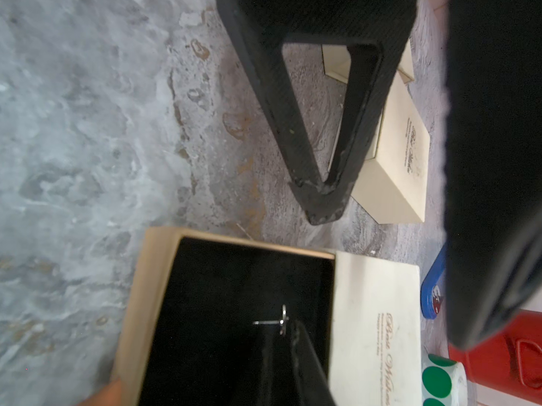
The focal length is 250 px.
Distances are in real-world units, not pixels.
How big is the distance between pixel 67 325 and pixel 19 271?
1.9 centimetres

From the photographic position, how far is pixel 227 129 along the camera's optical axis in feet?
0.38

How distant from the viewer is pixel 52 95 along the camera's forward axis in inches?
3.08

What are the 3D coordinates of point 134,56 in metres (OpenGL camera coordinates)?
(-0.050, 0.051, -0.094)

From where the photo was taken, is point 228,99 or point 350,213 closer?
point 228,99

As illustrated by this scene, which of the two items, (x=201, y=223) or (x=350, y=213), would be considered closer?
(x=201, y=223)

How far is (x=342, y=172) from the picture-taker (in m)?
0.09

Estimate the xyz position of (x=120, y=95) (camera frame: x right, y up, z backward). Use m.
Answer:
(-0.053, 0.035, -0.090)

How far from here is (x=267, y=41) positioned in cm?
6.3

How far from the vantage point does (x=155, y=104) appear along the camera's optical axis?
9.7 centimetres

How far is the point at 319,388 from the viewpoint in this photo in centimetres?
6.4

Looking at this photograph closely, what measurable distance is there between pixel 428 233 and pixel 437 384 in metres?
0.14

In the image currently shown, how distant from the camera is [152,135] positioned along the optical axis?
9.6cm

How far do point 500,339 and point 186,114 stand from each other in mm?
378

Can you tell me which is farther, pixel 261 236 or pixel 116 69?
pixel 261 236

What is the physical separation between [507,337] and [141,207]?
0.38 m

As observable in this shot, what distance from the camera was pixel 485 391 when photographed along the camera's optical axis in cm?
39.7
